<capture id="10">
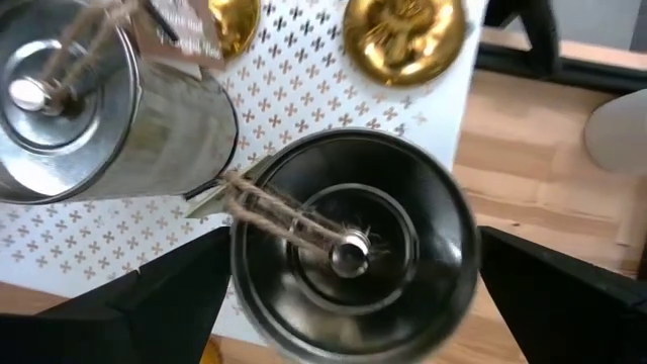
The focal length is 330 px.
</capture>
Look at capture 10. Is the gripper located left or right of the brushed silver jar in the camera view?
right

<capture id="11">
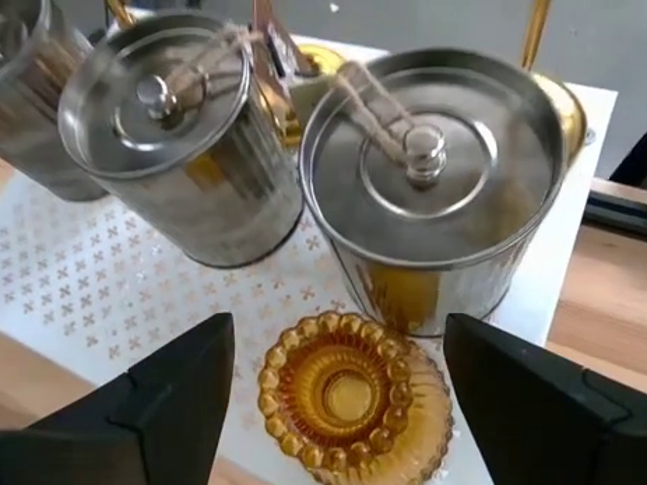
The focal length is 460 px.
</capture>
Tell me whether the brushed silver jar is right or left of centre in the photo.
right

